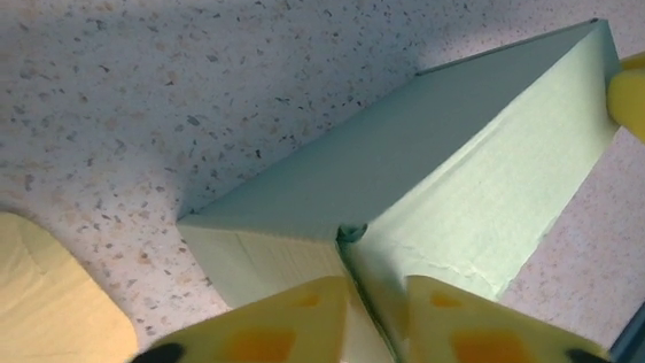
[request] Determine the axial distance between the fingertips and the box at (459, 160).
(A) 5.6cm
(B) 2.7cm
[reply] B
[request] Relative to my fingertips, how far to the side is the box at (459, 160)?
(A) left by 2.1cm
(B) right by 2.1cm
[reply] B
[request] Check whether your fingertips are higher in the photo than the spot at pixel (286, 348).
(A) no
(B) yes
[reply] B
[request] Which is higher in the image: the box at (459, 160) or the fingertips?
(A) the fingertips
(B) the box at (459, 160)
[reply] B
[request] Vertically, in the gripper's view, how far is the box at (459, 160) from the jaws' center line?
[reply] up by 1.9cm
